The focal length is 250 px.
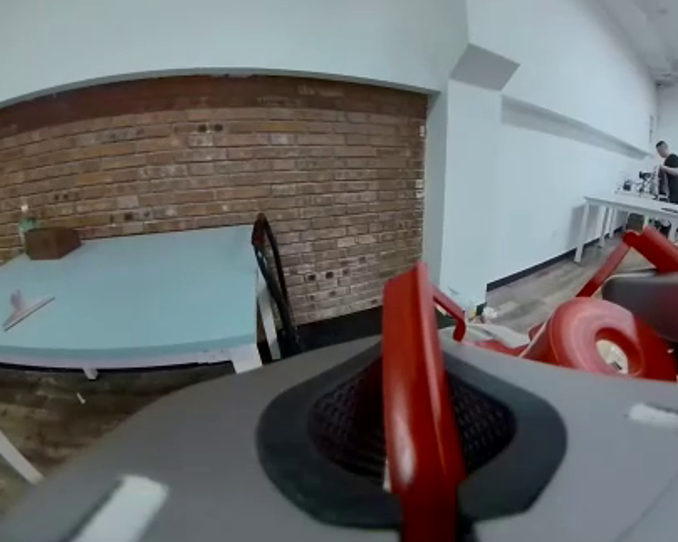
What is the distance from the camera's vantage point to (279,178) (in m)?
1.057

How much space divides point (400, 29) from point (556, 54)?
1408 mm

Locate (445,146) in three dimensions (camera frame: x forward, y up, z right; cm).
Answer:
(101.6, 58.0, 49.1)

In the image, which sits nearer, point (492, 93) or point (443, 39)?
point (443, 39)

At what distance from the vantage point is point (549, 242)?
6.002 ft

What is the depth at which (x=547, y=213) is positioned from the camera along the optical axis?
5.502 feet

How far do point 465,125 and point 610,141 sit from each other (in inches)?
110.74

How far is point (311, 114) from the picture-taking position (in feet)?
3.185

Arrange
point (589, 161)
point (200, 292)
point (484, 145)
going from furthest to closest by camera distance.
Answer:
1. point (589, 161)
2. point (484, 145)
3. point (200, 292)

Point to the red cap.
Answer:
(603, 339)

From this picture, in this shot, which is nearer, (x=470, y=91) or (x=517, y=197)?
(x=470, y=91)

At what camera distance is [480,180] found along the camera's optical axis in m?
1.128

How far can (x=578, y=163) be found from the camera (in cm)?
159.4

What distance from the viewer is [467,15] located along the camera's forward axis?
0.631m

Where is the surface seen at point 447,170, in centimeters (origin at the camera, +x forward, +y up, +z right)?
(105.7, 47.3, 50.8)

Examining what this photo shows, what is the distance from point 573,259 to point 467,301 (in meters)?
1.832

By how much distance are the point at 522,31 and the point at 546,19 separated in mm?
407

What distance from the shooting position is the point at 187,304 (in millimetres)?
551
